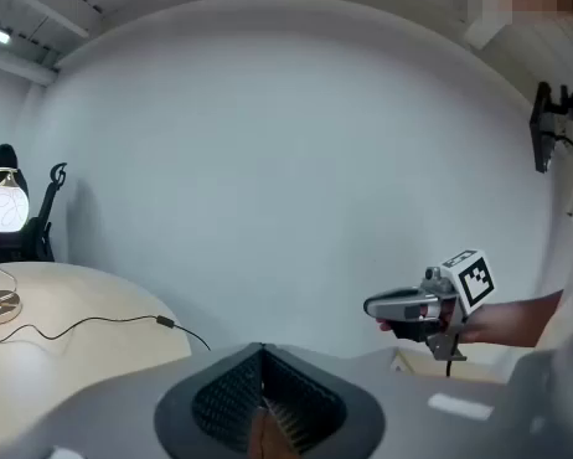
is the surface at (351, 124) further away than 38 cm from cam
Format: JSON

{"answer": true}

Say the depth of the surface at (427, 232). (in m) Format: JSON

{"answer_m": 0.861}

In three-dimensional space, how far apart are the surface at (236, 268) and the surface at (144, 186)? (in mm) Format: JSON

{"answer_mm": 761}

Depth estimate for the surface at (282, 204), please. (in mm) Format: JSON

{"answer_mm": 895}

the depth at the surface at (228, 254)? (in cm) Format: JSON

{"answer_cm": 90.7}

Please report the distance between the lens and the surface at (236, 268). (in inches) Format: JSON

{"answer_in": 35.6}

